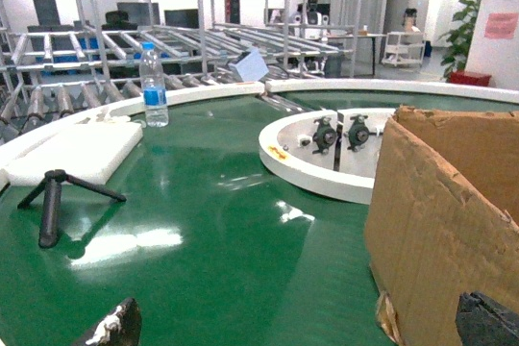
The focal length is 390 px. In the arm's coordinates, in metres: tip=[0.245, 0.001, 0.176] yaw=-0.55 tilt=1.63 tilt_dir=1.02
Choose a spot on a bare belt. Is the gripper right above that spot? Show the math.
Bare belt: pixel (221, 289)
Where the gripper would land: below the image
Error right in the image: about -0.065 m
Error up in the image: about 0.298 m
Image right, in the arm's axes = (cos(yaw), sin(yaw)) = (cos(-0.55), sin(-0.55)) = (0.853, -0.523)
Image up, in the arm's axes = (-sin(yaw), cos(yaw)) = (0.523, 0.853)
Move = error right * image right + error up * image up = -0.065 * (0.853, -0.523) + 0.298 * (0.523, 0.853) = (0.100, 0.288) m
Target = tip + move = (0.245, 0.001) + (0.100, 0.288) = (0.345, 0.289) m
Distance to move = sqrt(0.100^2 + 0.288^2) = 0.305 m
Lined up (within 0.02 m)? 0.305 >= 0.02, so no
